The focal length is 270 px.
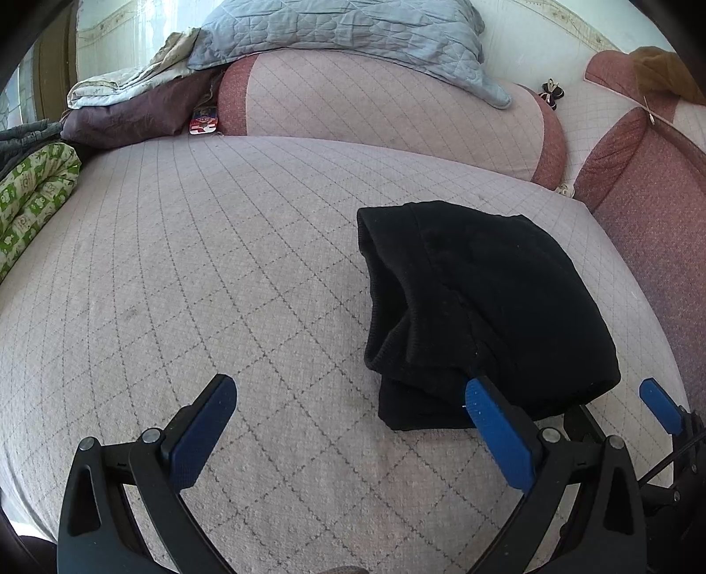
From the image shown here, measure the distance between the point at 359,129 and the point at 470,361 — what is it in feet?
1.615

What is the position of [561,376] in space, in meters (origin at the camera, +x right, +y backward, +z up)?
(0.124, -0.120, -0.047)

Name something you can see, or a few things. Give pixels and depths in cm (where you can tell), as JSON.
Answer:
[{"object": "pink quilted couch seat", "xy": [199, 274], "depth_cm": 20.7}, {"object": "green patterned blanket", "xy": [31, 203]}, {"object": "black pants", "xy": [481, 305], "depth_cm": 15.2}]

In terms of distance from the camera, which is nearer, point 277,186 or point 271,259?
point 271,259

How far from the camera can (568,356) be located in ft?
0.410

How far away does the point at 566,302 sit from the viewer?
14.8cm

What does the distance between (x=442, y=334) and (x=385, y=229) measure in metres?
0.082

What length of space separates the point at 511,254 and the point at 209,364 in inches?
8.89

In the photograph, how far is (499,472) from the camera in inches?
5.10

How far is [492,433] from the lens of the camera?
0.255 ft

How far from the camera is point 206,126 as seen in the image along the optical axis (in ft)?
1.442

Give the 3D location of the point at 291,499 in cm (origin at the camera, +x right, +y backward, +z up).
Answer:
(-3.3, -11.3, -10.9)

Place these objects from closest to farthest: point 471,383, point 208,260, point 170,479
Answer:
point 170,479 < point 471,383 < point 208,260

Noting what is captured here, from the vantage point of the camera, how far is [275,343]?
0.177 metres

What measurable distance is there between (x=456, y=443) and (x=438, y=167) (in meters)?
0.417

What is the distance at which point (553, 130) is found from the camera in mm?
405

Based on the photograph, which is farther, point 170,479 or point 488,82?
point 488,82

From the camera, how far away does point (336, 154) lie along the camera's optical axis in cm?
39.0
